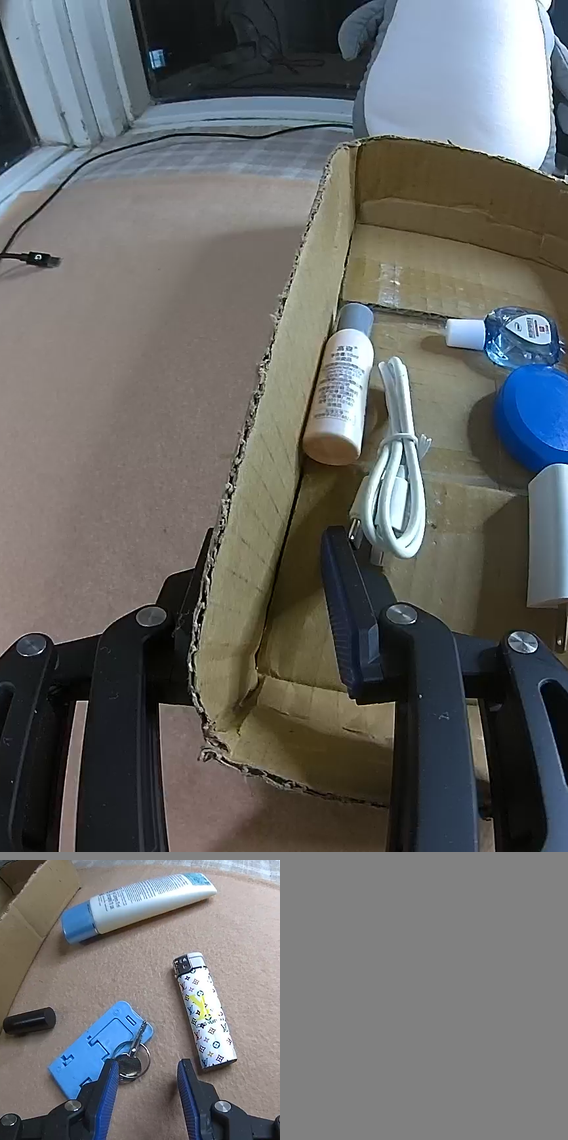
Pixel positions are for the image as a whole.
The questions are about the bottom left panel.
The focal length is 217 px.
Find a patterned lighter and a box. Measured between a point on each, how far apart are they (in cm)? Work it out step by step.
Patterned lighter: at (204, 1011), depth: about 13.3 cm
Box: at (6, 962), depth: about 16.3 cm
Gap across the image: about 16.9 cm
Depth gap = 16.3 - 13.3 = 3.0 cm
Straight-line distance = sqrt(gap across the image^2 + depth gap^2) = sqrt(16.9^2 + 3.0^2) = 17.2 cm
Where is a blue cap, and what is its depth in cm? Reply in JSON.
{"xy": [79, 923], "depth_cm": 17.0}
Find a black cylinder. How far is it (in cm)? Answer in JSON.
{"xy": [29, 1021], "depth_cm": 15.7}
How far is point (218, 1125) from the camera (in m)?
0.069
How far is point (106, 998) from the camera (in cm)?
16.5
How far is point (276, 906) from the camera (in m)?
0.166
